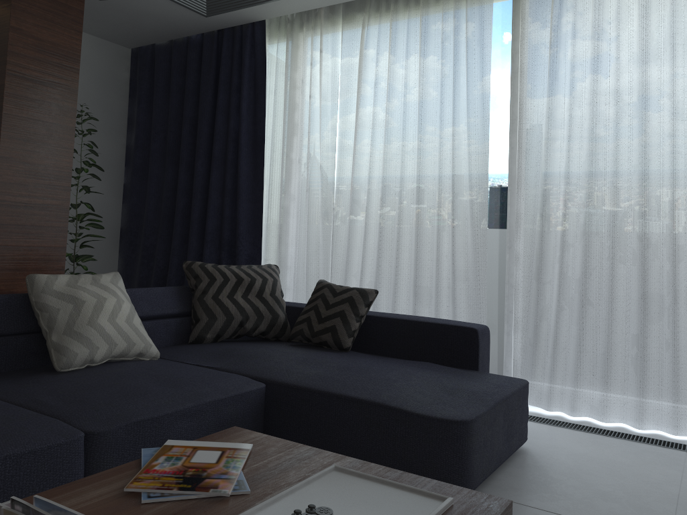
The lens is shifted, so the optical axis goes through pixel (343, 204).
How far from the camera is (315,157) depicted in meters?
4.28

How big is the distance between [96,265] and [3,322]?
2.73 m

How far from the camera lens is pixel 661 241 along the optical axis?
3.04 metres

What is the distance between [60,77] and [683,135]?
11.7ft

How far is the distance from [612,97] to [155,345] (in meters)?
2.74

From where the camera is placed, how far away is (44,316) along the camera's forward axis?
241 cm

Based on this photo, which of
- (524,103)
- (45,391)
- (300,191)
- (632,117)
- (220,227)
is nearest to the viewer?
(45,391)

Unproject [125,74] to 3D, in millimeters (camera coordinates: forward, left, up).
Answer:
(5304, 1948, 1169)

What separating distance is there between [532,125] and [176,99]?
2.98 m

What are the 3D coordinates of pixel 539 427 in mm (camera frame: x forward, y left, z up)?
(2978, -983, -1120)

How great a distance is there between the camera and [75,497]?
3.94 feet

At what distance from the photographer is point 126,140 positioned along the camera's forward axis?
5310mm

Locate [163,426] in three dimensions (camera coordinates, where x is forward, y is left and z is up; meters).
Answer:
(1.96, 0.60, -0.74)

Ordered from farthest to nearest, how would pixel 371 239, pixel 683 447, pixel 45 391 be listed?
pixel 371 239
pixel 683 447
pixel 45 391

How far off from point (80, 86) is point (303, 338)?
3145 millimetres

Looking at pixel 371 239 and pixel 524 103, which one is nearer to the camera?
pixel 524 103

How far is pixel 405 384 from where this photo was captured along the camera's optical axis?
94.7 inches

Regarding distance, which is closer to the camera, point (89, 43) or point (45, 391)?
point (45, 391)

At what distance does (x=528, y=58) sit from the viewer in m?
3.45

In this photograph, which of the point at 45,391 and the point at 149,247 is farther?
the point at 149,247

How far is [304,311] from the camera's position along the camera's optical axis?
3.26 m

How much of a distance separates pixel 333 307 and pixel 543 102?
5.53ft

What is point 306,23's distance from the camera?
441 cm
